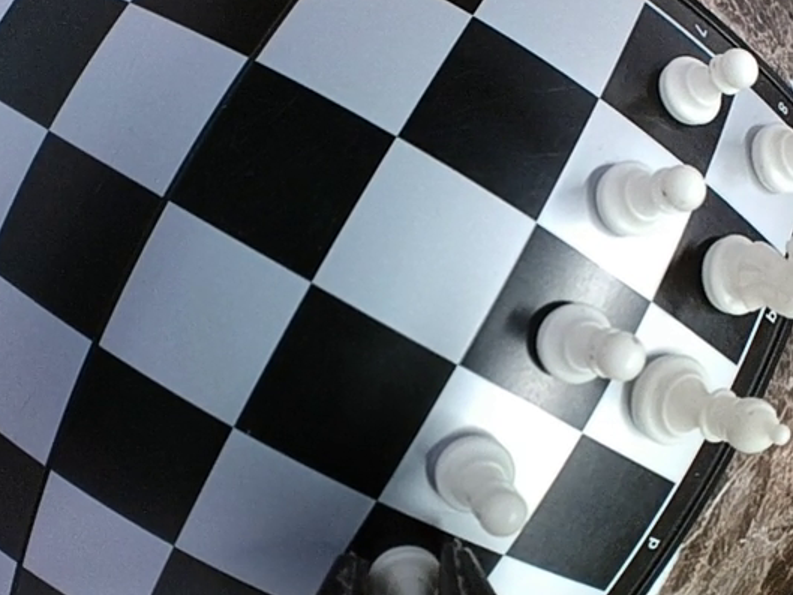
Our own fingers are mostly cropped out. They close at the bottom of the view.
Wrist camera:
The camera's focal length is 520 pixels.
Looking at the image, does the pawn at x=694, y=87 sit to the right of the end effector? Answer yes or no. yes
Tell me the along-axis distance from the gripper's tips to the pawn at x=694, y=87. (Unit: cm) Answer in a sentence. The forward distance from the fingertips along the approach axis to the pawn at x=694, y=87 is 3.9cm.
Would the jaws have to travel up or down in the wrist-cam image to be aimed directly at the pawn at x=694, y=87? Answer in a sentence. In the camera picture, the jaws need to travel toward the pawn at x=694, y=87 by going up.
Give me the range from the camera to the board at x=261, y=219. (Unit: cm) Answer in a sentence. The camera is separated from the board by 9.2cm.
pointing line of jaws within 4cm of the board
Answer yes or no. no
